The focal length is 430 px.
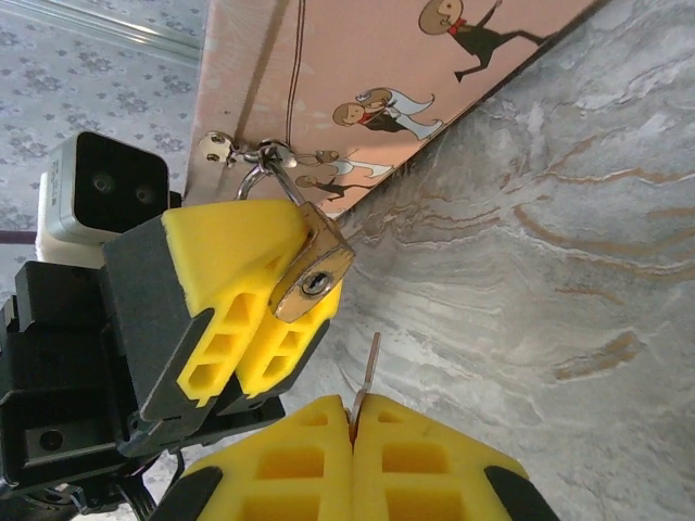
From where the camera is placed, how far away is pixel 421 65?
0.119m

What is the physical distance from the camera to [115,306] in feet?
0.428

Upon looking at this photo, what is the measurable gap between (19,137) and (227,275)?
73.8 centimetres

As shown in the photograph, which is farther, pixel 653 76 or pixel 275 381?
pixel 275 381

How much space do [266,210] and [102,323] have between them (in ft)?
0.234

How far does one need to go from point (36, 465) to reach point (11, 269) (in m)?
0.636

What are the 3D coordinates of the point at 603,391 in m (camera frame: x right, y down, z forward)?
(0.060, 0.031, 0.099)

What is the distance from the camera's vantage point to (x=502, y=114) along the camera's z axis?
5.50 inches

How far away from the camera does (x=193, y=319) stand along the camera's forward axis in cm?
11.0

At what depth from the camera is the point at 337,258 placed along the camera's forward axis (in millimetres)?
123

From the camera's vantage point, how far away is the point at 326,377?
245mm

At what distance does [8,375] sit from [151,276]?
48 millimetres

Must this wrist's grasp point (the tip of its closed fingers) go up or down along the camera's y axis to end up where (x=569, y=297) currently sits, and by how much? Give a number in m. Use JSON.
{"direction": "up", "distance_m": 0.026}

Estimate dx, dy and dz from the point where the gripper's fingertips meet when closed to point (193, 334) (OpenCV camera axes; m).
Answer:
(-0.042, -0.016, 0.019)

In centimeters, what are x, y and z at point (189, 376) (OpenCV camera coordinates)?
(-4.5, 3.3, 12.0)

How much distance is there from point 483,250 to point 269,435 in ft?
0.311

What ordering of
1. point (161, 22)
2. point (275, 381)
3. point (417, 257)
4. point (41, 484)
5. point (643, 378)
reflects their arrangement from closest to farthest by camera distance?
point (643, 378) → point (41, 484) → point (275, 381) → point (417, 257) → point (161, 22)

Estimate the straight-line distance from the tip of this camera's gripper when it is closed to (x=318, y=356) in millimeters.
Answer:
168

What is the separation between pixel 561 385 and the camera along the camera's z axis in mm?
109

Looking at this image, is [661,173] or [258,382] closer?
[661,173]

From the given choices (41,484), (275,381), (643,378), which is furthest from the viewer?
(275,381)

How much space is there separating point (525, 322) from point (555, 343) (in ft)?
0.038

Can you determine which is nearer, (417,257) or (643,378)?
(643,378)

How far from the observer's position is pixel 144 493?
0.162m

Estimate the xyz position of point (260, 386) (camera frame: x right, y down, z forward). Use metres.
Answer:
(-0.031, 0.044, 0.148)

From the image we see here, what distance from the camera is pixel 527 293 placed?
0.122 meters

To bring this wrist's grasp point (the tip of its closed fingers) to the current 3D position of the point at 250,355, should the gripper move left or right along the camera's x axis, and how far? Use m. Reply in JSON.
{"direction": "left", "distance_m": 0.034}
